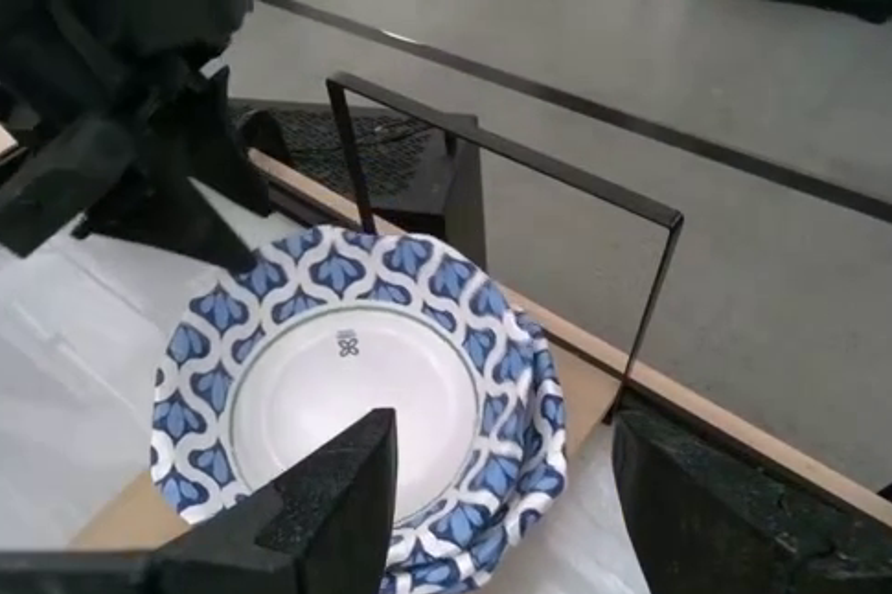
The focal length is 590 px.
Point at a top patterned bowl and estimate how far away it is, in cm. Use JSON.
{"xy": [365, 322], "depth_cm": 34.7}
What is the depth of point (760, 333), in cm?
137.0
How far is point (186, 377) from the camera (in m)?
0.30
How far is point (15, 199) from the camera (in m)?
0.21
